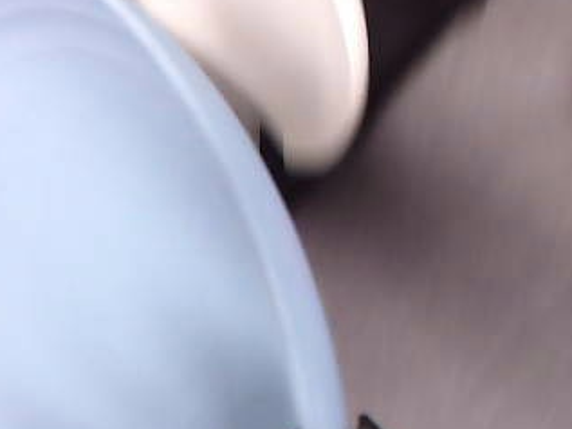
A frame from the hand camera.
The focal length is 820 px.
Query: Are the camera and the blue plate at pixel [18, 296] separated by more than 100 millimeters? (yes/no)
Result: yes
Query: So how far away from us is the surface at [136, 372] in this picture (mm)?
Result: 190 millimeters
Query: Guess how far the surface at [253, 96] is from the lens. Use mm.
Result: 489 millimeters
